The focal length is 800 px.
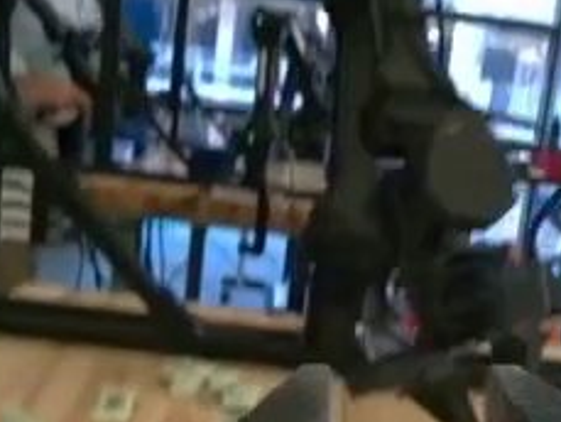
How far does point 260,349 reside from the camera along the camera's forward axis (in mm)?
751

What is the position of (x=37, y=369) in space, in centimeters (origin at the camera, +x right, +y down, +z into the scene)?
(-20.5, 13.6, 69.1)

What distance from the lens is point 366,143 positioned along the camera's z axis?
58.0 centimetres

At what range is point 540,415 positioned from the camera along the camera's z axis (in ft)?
0.273

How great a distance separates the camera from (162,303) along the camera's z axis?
29.73 inches

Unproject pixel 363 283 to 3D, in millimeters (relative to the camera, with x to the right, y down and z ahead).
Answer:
(78, 67, 730)

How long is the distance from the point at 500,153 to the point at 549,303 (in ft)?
0.372

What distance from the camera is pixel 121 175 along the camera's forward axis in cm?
191.0

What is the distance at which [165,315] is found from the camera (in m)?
0.756

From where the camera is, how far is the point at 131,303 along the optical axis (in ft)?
2.756

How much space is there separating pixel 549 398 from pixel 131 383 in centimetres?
62.3

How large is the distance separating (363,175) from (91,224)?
26.1 centimetres

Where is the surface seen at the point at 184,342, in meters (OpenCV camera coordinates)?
(-0.088, 0.124, 0.755)

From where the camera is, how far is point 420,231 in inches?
20.91

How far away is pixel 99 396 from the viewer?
0.648 m
